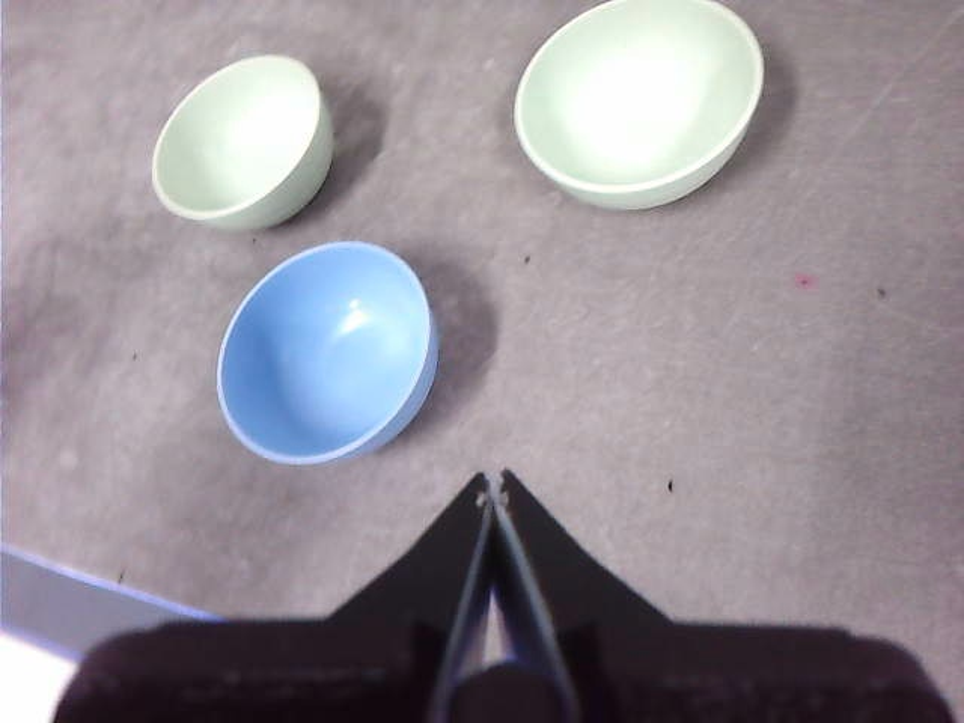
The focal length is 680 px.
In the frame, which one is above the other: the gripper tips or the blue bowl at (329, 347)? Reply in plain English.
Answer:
In the frame, the blue bowl at (329, 347) is above the gripper tips.
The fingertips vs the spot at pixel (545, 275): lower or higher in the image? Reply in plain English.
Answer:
The fingertips are lower in the image.
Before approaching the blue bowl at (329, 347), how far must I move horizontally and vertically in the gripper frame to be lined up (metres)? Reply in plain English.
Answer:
It's 0.108 meters left and 0.082 meters down.
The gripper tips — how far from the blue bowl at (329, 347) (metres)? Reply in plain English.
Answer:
Distance from the fingertips to the blue bowl at (329, 347): 0.335 meters.
